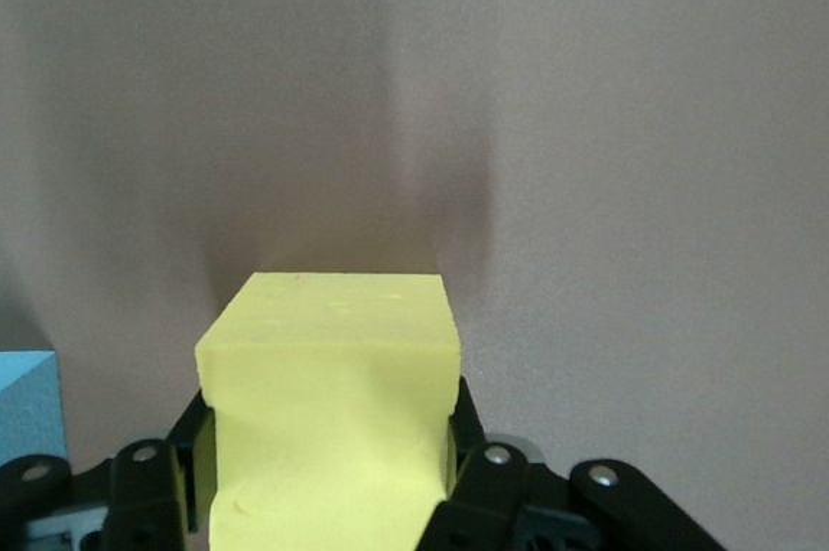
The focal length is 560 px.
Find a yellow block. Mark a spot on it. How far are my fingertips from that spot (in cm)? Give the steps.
Where the fingertips would meet: at (336, 422), depth ≈ 16.4 cm
Yellow block: at (330, 371), depth ≈ 12.8 cm
Ahead = object depth - fingertip depth = 12.8 - 16.4 = -3.6 cm
Right of the fingertips ≈ 0.1 cm
Down from the fingertips ≈ -2.5 cm
Straight-line distance = √(ahead² + right² + down²) = √((-3.6)² + 0.1² + (-2.5)²) = 4.4 cm
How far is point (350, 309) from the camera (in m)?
0.150
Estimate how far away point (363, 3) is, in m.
0.171
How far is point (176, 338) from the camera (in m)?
0.189
